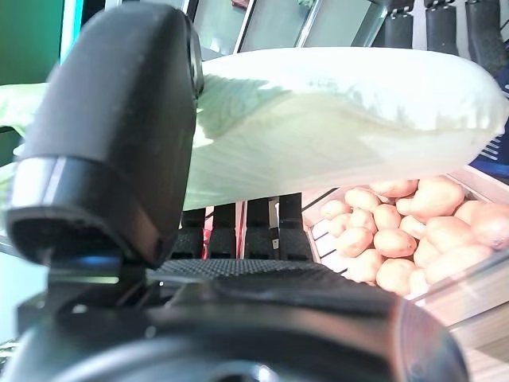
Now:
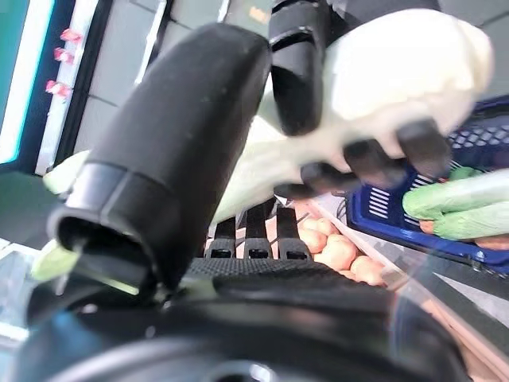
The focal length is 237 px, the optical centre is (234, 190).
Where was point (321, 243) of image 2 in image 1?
[409, 189]
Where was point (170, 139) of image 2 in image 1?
moved
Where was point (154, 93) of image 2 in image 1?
moved
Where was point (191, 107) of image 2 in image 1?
moved
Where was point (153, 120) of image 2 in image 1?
moved
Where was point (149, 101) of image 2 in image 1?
moved
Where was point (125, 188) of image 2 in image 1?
moved
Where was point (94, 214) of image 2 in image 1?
moved
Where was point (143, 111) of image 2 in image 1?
moved
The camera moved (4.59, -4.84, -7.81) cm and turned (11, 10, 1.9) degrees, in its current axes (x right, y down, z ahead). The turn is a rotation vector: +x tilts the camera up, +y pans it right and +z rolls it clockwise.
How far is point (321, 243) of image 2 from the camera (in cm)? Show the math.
Match in image 1: (409, 189)
Lens distortion: small
Without the rotation = (409, 189) rotated by (-11, -10, -1.9) degrees = (354, 228)
Parallax in x = 354 - 321 = 33 px
Pixels from centre = 354 - 234 = 120 px
Depth = (focal length * move right - pixels from centre * move ahead) / parallax = (237 * 4.59 - 120 * (-7.81)) / 33 = (1087.83 - (-937.2)) / 33 = 2025.03 / 33 = 61.4 cm
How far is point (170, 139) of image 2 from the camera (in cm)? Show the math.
Match in image 1: it moved, so can't triangulate
Depth ~ 5.8 cm
